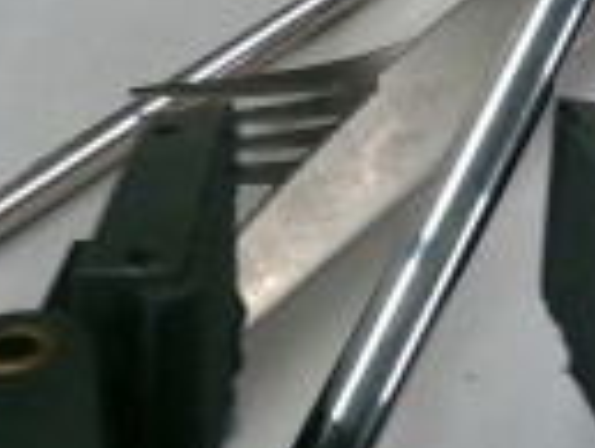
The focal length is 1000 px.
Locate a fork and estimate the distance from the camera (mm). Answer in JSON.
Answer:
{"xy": [260, 113], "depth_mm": 177}

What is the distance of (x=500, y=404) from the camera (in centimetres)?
15.9

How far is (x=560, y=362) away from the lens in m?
0.160

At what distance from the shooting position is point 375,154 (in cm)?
15.9

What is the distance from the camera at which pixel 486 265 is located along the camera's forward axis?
0.167 m

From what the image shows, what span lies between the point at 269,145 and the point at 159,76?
3.0cm

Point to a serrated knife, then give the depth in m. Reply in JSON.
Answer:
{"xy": [375, 168], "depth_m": 0.158}

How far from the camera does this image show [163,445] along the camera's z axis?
0.077 metres

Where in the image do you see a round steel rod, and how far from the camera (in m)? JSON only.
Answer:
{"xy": [260, 53], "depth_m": 0.187}

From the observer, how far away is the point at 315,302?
16.9 centimetres

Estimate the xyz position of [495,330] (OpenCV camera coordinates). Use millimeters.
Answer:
(32, 17, 164)

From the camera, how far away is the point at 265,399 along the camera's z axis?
16.4 cm

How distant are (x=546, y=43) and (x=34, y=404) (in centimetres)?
6.2

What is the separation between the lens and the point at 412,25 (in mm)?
185

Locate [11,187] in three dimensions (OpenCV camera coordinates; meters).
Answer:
(-0.051, -0.007, 0.181)

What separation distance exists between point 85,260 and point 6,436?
0.018 m

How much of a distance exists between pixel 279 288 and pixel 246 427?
0.025 metres
